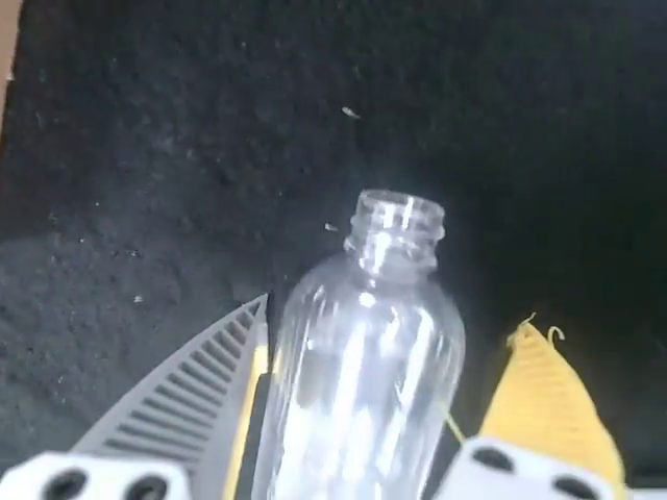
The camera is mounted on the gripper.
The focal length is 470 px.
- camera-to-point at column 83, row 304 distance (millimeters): 150
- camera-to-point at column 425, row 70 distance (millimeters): 118
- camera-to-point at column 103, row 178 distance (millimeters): 138
